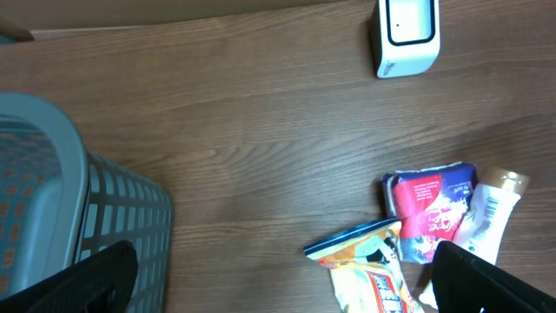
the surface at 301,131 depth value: 48.2 cm
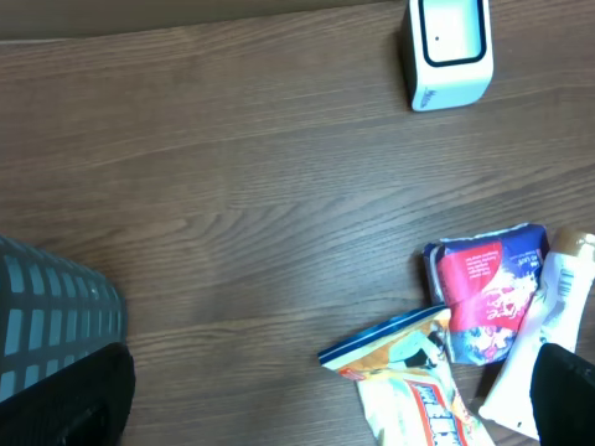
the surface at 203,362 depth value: 45.2 cm
